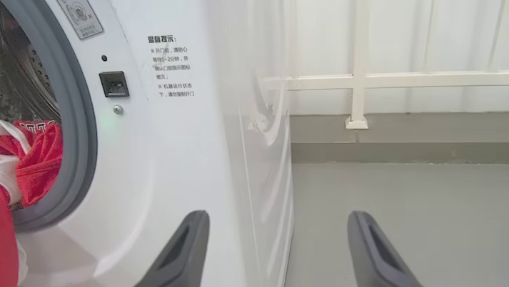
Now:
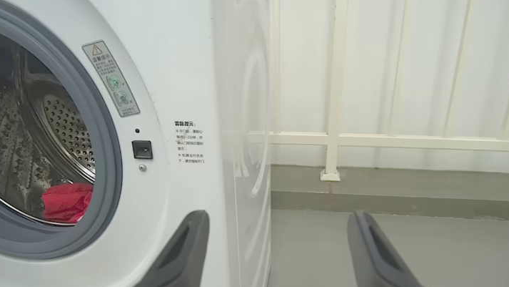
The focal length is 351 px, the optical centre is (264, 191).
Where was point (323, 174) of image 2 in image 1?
[349, 122]
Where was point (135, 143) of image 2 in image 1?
[104, 76]
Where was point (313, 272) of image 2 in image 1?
[341, 230]
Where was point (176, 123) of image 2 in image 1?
[150, 39]
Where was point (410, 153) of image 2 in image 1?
[447, 93]
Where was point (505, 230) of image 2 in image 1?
out of view
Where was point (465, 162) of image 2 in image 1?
out of view
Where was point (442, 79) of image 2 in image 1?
[486, 2]
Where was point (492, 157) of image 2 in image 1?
out of view
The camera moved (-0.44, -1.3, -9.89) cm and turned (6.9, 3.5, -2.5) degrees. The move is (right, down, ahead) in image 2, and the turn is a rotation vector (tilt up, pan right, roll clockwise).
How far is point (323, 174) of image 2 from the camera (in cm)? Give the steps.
Match in image 1: (349, 122)
Lens distortion: small
Without the rotation = (349, 122) rotated by (-6.9, -3.5, 2.5) degrees = (327, 169)
Disparity in y = 169 - 174 = -5 px, too small to triangulate
Depth ≈ 130.6 cm
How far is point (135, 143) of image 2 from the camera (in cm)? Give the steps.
Match in image 1: (104, 76)
Lens distortion: small
Without the rotation = (104, 76) rotated by (-6.9, -3.5, 2.5) degrees = (87, 111)
Disparity in x = 87 - 135 = -48 px
Pixels from centre = 87 - 264 = -177 px
Depth = (focal length · move right - pixels from centre · move ahead) / disparity = (351 · (-0.44) - (-177) · (-9.89)) / (-48) = (-154.44 - 1750.53) / (-48) = -1904.97 / (-48) = 39.7 cm
